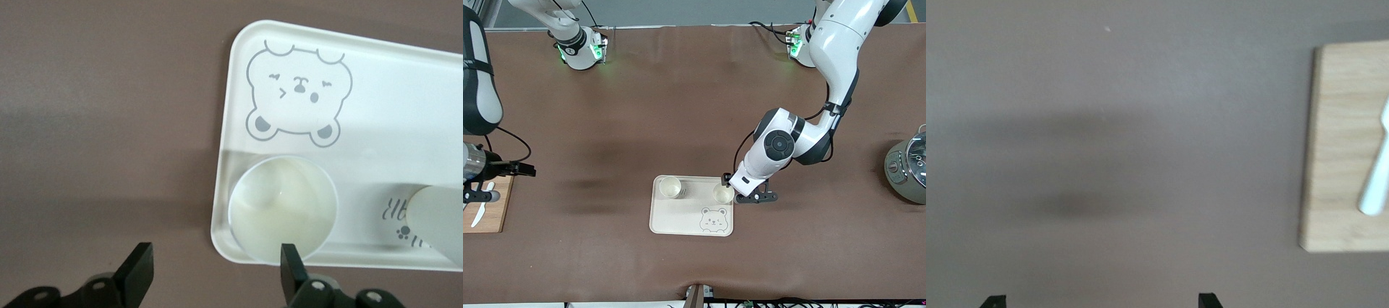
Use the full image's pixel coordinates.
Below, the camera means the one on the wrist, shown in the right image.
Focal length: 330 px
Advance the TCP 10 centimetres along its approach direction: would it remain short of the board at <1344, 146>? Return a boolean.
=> True
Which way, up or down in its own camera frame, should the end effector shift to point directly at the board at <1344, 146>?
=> Up
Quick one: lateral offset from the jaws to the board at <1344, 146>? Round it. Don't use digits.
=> Right: twenty-six centimetres
